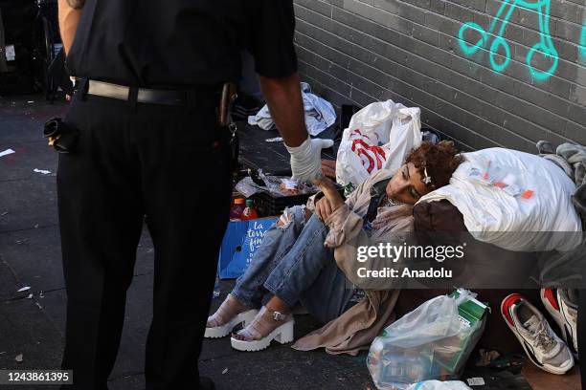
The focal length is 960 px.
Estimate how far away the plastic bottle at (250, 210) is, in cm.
564.8
